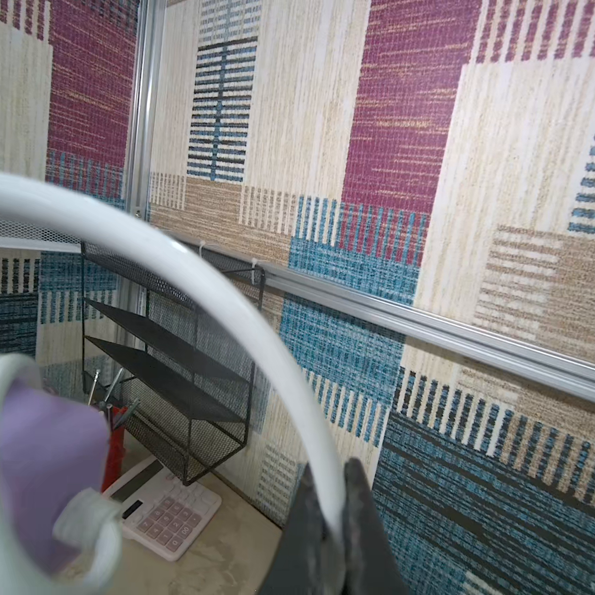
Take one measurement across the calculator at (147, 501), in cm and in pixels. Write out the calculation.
Real size ≈ 15.0 cm
Edges: (115, 482), (199, 532)
Size in pixels = √((199 − 115)² + (532 − 482)²) = 98 px
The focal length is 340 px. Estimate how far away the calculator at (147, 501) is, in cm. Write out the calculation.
Depth = focal length × real size / size in pixels = 340 × 15.0 / 98 = 52.0 cm
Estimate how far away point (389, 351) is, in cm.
46.6
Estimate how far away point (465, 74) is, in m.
0.382
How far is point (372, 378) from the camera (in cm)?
48.3
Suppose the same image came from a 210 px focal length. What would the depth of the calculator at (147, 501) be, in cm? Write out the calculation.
Depth = focal length × real size / size in pixels = 210 × 15.0 / 98 = 32.1 cm
